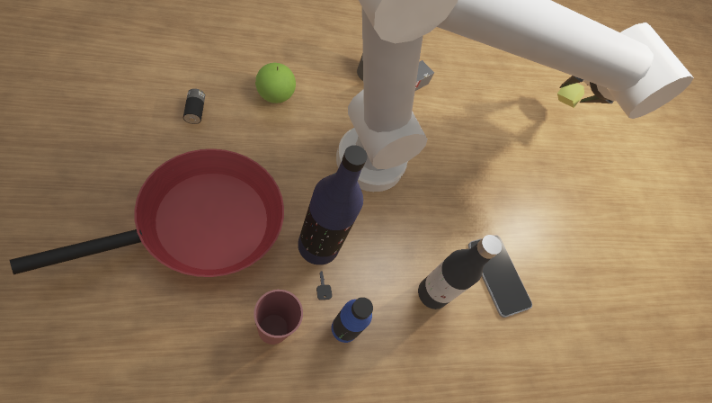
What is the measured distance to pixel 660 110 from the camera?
4.201 feet

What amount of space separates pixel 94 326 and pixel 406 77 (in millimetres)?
593

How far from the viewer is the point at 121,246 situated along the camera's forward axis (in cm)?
75.7

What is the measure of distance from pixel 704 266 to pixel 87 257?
1.24 m

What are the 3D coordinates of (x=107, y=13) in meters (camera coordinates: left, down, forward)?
(0.519, -0.393, 1.012)

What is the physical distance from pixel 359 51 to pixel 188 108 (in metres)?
0.42

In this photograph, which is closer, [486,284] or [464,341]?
[464,341]

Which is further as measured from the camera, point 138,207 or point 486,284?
point 486,284

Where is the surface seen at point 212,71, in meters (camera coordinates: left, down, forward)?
(0.298, -0.269, 1.003)

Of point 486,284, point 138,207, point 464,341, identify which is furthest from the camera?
point 486,284

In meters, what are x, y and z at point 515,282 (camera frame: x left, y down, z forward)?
(-0.307, 0.155, 0.923)

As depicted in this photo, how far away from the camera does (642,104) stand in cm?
78.8

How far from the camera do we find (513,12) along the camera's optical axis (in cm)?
60.5

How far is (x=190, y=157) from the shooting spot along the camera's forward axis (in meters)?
0.86

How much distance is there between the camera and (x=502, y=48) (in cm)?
65.8

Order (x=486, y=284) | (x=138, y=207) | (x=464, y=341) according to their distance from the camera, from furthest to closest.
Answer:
(x=486, y=284)
(x=464, y=341)
(x=138, y=207)

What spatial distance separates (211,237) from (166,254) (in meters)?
0.08

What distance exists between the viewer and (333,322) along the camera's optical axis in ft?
2.60

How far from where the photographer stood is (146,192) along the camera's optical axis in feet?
2.66

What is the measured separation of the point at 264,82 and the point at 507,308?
0.63m

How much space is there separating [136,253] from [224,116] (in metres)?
0.32

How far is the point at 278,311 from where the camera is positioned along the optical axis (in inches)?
30.89
